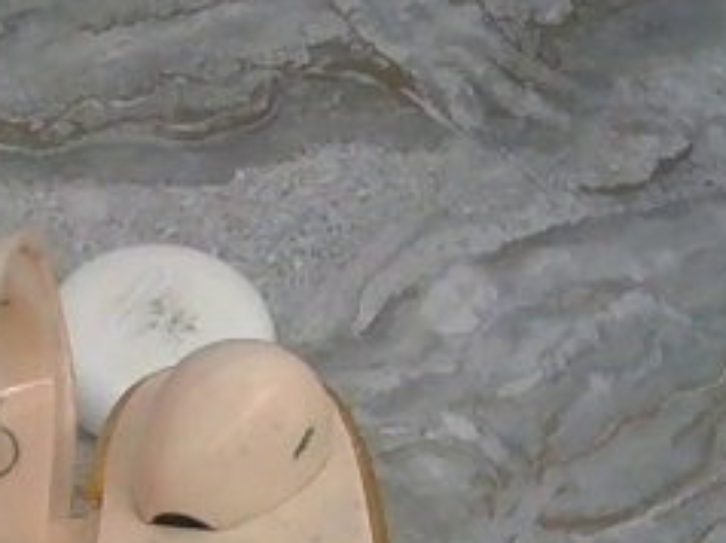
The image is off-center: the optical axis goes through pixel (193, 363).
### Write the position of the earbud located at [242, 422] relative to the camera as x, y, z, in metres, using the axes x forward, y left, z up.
(0.084, -0.003, -0.004)

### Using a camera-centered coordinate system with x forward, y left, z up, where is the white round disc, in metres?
(0.250, 0.012, 0.012)

